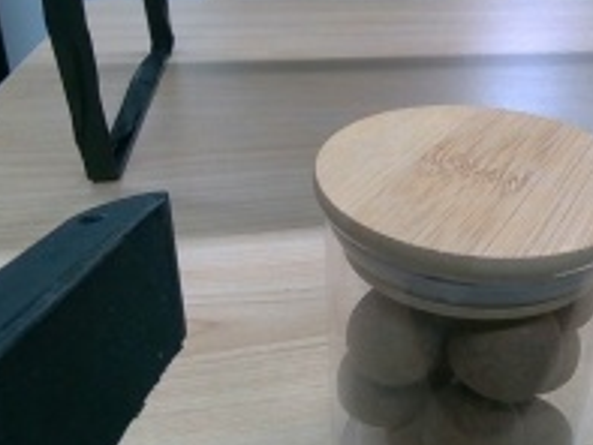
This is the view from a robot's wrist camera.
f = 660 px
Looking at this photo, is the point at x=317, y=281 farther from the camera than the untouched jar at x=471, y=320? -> yes
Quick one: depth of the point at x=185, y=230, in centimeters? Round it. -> approximately 29 cm
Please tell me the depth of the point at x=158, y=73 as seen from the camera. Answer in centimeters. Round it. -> approximately 47 cm
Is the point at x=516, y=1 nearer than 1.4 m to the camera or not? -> yes
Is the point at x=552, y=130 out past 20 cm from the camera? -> no
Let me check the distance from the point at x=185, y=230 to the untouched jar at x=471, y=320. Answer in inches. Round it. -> approximately 7 in
